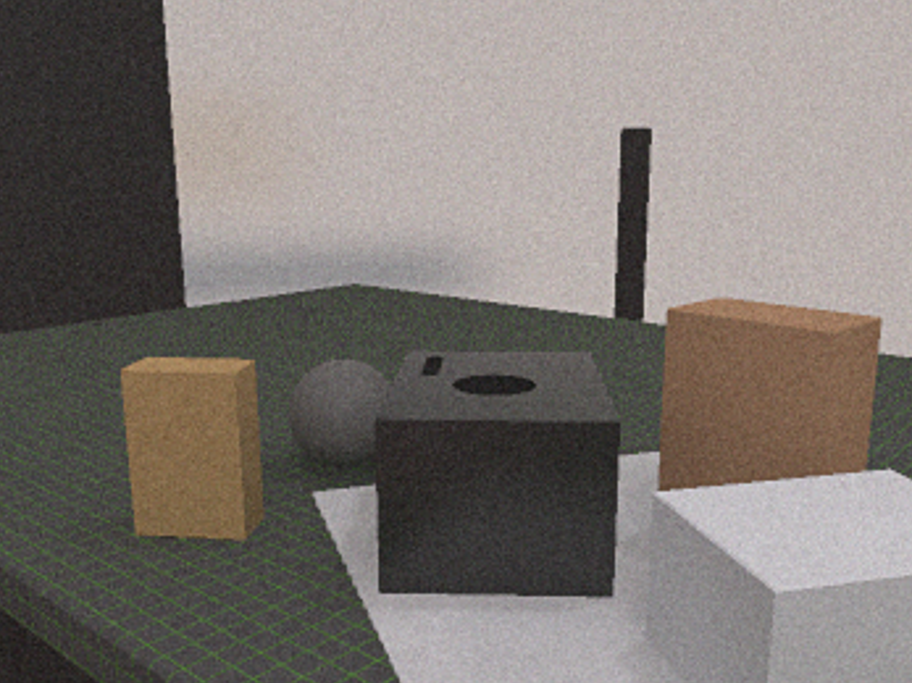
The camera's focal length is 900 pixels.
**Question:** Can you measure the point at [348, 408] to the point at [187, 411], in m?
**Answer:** 0.11

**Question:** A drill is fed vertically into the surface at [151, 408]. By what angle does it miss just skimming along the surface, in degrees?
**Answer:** 0

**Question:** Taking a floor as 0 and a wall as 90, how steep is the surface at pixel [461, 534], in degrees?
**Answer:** 90

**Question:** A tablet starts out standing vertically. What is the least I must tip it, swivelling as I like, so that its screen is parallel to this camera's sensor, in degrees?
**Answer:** 12

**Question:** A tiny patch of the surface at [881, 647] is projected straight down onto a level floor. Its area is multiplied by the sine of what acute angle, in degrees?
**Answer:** 0

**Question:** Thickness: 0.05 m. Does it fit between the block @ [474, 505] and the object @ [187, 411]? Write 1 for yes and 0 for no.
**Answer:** 1

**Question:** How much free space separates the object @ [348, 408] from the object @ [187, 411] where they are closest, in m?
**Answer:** 0.06

